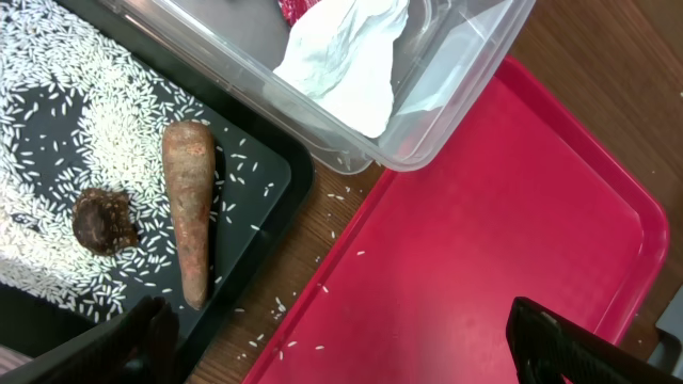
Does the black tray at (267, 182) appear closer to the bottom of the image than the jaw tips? No
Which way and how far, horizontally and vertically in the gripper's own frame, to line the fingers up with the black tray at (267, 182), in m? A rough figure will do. left 0.05, down 0.03
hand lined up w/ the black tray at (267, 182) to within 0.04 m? No
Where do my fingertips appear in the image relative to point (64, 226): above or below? Below
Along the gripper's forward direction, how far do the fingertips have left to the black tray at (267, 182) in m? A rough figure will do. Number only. 0.16
